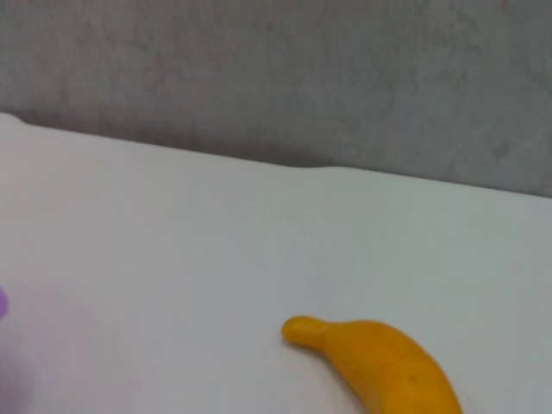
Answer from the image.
Seen from the camera, the spot at (x=489, y=369) lies at a depth of 29 cm.
The spot at (x=470, y=335) and the spot at (x=84, y=360) differ in depth, and the closer of them is the spot at (x=84, y=360).
The depth gap between the spot at (x=28, y=372) and the farther spot at (x=228, y=222) is 16 cm.
The Euclidean distance from the spot at (x=489, y=369) to the spot at (x=470, y=335) measures 3 cm.
The spot at (x=84, y=360) and the spot at (x=314, y=324) sit about 12 cm from each other.
The spot at (x=278, y=194) sits 48 cm from the camera.
